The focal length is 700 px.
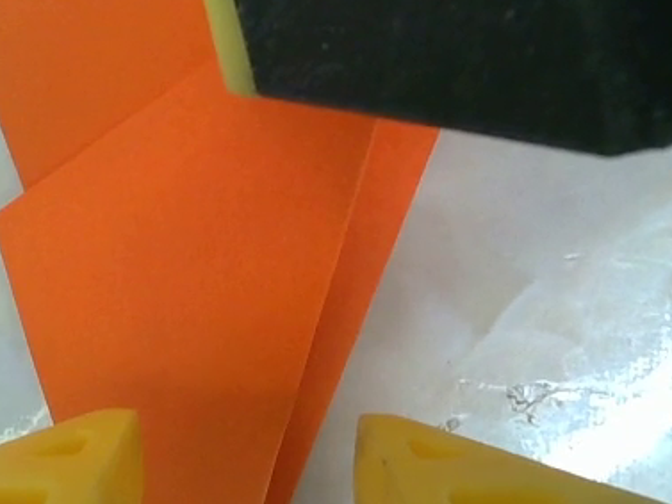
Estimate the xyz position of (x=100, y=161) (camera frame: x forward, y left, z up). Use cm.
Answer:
(12.3, 4.3, 1.6)

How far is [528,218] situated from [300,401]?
2.08 inches

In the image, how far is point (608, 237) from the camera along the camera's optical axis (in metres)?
0.133

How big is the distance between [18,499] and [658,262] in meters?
0.113

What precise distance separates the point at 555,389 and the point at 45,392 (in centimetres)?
9.2

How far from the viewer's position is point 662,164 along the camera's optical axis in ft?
0.440

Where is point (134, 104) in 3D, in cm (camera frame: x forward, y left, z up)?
(12.6, 3.8, 2.8)

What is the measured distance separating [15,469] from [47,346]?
5.8 cm

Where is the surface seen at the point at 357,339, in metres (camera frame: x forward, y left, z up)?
(0.130, -0.004, -0.016)

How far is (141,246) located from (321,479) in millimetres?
53

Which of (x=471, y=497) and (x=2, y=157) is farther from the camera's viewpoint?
(x=2, y=157)

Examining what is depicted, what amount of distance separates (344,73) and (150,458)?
0.316 ft

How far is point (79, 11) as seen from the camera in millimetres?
126

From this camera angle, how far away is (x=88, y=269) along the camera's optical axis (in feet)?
0.404

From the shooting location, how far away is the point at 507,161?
13.2 centimetres

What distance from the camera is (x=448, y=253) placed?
132mm

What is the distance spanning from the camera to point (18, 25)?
0.411ft

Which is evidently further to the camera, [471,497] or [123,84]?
[123,84]

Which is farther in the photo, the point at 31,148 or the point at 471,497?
the point at 31,148

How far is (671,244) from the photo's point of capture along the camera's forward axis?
13.4cm

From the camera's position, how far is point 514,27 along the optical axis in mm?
41
